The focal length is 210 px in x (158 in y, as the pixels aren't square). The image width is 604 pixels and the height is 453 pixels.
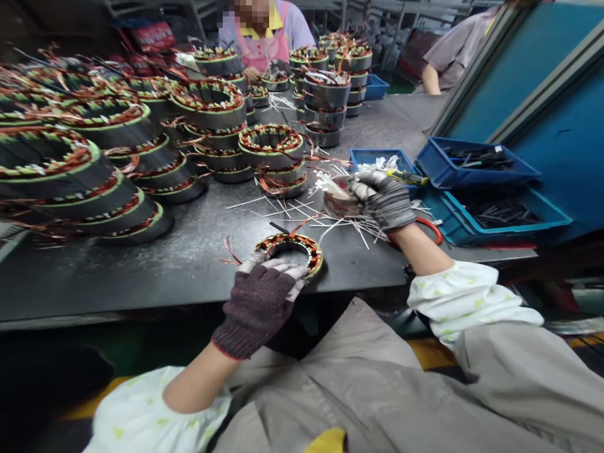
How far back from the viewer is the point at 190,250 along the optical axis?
426mm

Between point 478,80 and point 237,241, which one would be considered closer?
point 237,241

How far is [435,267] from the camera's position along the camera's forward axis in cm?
29.6

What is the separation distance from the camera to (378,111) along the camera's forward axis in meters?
0.816

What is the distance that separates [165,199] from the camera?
19.40 inches

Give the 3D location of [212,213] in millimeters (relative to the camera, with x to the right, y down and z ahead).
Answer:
(-193, -39, 483)

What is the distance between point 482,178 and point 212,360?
1.804 feet

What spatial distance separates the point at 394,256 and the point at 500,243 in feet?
0.807

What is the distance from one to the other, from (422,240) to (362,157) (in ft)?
1.289

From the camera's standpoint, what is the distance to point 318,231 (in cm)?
44.9

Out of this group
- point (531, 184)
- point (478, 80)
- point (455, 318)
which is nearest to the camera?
point (455, 318)

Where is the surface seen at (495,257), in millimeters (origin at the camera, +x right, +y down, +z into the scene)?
(399, 83, 398)

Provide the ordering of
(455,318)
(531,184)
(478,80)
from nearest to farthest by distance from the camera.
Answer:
(455,318)
(531,184)
(478,80)

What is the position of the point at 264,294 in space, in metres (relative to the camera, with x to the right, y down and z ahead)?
(-0.044, 0.109, 0.266)

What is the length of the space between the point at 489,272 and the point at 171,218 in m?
0.587

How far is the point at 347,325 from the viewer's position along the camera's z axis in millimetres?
494

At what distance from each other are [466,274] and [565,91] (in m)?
0.479

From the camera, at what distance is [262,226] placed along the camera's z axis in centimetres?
45.6

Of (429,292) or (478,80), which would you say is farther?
(478,80)

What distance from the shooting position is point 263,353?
1.469 feet

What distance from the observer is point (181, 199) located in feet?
1.642

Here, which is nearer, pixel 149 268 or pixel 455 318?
pixel 455 318

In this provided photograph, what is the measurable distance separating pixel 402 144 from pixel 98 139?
727mm
